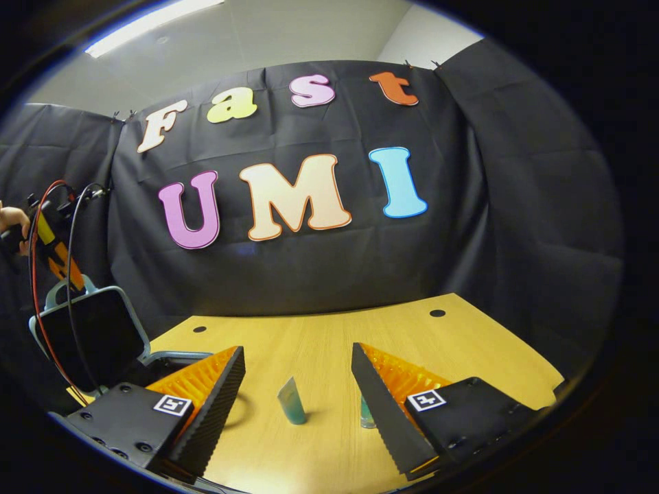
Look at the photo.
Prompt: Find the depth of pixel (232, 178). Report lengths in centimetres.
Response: 77.5 centimetres

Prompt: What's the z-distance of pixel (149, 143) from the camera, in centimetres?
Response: 75.2 centimetres

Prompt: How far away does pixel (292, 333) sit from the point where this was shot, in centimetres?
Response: 67.1 centimetres

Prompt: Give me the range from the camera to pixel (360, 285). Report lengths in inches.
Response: 32.0 inches

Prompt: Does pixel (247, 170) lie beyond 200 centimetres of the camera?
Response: No

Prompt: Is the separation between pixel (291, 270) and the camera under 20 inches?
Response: No

